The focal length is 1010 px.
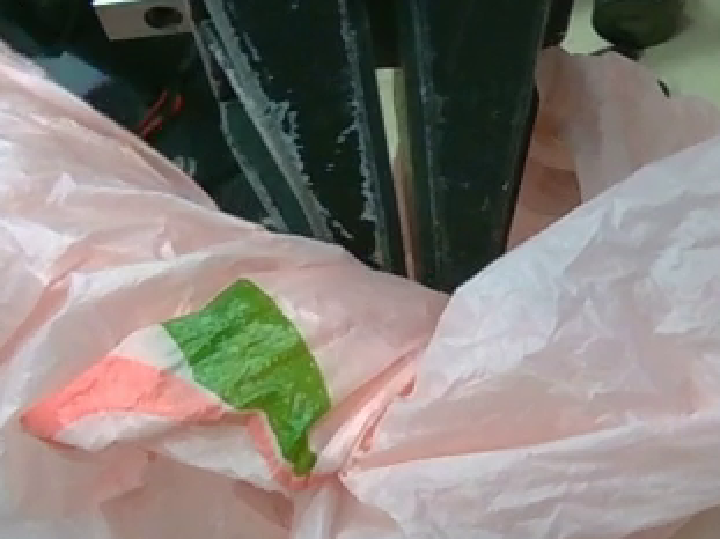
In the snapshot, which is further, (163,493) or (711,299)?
(163,493)

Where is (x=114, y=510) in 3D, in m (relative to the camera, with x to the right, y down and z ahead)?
(-0.031, 0.031, 0.132)

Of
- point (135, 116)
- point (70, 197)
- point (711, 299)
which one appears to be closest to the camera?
point (711, 299)

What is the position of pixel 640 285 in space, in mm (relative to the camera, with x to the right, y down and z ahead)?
(27, 1, 95)

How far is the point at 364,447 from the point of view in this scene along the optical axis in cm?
9.9

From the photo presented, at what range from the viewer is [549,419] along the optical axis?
9.5 centimetres

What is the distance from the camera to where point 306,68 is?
0.121 metres

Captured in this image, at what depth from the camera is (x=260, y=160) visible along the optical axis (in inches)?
6.83

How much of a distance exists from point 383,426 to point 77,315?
0.034 meters

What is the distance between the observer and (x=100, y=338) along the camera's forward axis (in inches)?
4.30

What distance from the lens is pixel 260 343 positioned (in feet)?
0.341

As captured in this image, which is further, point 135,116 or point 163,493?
point 135,116

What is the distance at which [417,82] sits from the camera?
12.4 cm

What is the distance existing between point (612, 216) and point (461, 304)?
1.8 centimetres

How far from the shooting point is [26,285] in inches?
4.41

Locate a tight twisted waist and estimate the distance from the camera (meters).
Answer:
(422, 345), 0.103 meters

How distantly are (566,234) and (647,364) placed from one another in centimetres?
1.6
